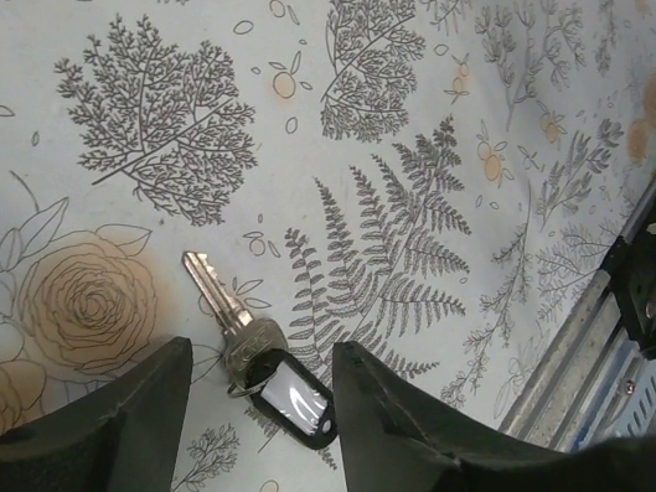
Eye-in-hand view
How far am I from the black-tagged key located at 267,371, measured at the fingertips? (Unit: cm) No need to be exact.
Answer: 2
